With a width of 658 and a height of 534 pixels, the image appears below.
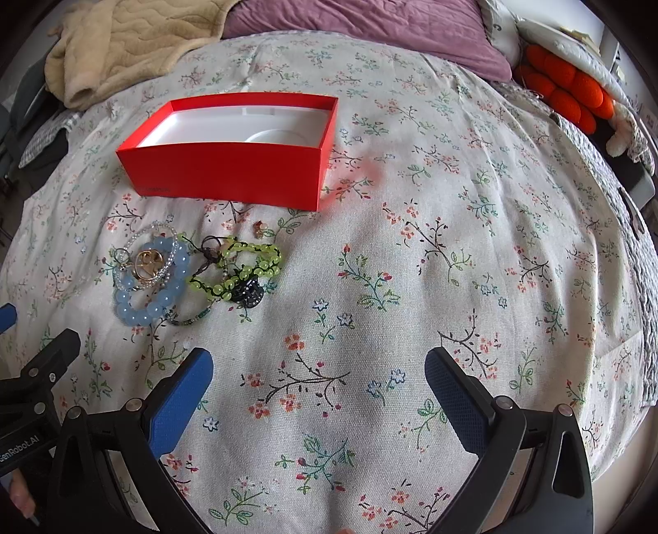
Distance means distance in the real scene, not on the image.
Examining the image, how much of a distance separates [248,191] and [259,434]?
0.570ft

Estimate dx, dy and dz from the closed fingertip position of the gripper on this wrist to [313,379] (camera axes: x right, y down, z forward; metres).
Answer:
(-0.007, 0.024, 0.014)

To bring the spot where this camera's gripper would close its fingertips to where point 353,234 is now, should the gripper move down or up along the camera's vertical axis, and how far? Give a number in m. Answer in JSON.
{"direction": "up", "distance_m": 0.070}

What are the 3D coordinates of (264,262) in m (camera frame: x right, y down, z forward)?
(-0.040, -0.011, 0.173)

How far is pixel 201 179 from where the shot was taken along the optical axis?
179 mm

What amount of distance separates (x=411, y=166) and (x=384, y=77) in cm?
24.7

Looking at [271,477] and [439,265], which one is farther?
[439,265]

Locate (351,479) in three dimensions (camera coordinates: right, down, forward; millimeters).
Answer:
(17, 119, 114)

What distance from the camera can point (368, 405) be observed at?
0.135 meters

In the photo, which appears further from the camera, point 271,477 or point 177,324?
point 177,324

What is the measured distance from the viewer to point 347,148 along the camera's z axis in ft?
0.807

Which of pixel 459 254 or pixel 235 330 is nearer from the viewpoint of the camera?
pixel 235 330

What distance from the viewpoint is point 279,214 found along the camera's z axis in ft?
0.656

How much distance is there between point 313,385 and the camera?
0.141 metres

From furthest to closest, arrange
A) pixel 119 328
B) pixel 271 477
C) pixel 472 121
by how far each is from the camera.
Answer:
pixel 472 121
pixel 119 328
pixel 271 477

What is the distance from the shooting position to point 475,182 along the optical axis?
23.1 centimetres

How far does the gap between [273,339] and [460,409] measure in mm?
115

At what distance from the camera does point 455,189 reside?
222 millimetres

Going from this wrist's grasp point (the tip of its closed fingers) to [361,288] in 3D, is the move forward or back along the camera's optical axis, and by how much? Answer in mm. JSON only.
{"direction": "forward", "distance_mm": 43}

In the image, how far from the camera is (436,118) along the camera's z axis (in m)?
0.284

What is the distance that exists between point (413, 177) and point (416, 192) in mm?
22

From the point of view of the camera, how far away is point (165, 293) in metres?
0.162

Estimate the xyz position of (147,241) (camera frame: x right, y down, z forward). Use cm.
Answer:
(-15.6, -3.3, 18.6)

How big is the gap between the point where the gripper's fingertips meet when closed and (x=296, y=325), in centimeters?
3.6

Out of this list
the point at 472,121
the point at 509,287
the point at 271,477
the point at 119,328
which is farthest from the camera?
the point at 472,121

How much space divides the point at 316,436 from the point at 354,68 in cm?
49.7

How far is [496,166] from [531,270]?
16.2 cm
